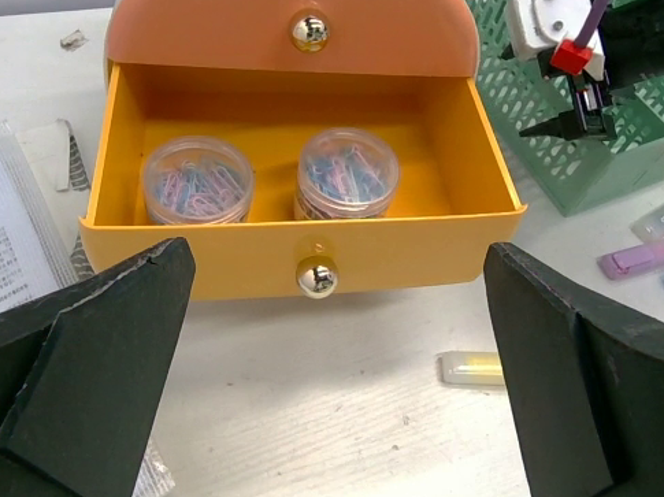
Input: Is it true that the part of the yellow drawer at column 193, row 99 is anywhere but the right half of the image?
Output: yes
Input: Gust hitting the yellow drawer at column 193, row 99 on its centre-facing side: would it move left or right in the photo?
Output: left
